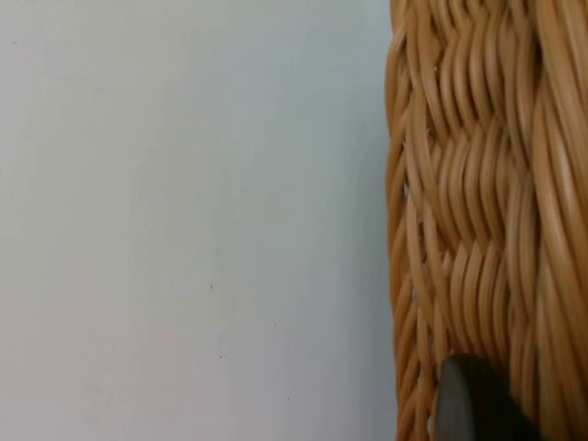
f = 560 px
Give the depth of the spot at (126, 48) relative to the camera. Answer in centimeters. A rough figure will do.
Looks like 24 cm.
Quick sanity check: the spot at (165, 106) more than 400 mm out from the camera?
No.
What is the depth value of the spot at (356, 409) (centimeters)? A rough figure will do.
Depth: 29 cm.
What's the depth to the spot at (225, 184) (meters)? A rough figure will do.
Around 0.26 m.
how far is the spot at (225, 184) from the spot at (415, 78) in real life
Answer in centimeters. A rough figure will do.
roughly 15 cm
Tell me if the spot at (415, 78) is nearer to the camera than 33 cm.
Yes.
